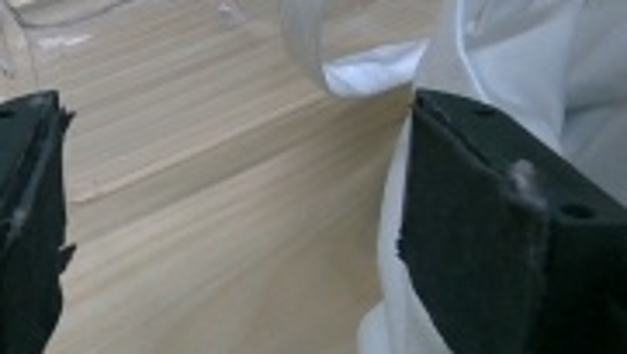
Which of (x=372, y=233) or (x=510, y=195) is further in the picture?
(x=372, y=233)

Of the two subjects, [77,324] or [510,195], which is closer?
[510,195]

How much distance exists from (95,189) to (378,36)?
161mm

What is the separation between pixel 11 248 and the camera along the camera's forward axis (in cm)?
7.0

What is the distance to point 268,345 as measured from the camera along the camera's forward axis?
0.244m

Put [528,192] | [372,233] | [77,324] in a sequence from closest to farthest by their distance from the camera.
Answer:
[528,192]
[77,324]
[372,233]

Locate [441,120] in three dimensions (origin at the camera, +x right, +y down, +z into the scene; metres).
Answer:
(0.016, -0.007, 0.099)

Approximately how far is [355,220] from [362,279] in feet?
0.090

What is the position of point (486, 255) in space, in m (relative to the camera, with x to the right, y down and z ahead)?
(0.018, 0.008, 0.087)

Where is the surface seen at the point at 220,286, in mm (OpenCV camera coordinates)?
(-32, 37, 259)

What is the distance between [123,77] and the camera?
1.094 ft

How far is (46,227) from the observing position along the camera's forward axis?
0.265 ft

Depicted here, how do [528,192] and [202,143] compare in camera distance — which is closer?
[528,192]

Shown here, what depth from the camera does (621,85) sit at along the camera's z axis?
28.4 centimetres

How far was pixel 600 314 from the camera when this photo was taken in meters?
0.081

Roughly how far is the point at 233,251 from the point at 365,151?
0.077 m

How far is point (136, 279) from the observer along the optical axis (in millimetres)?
256

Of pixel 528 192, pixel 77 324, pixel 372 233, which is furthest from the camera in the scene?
pixel 372 233

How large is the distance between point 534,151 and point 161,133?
23.8 centimetres

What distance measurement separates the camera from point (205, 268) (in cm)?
26.3

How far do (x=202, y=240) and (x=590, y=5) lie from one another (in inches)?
6.09

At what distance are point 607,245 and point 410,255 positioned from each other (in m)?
0.034

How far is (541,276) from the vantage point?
0.079 meters
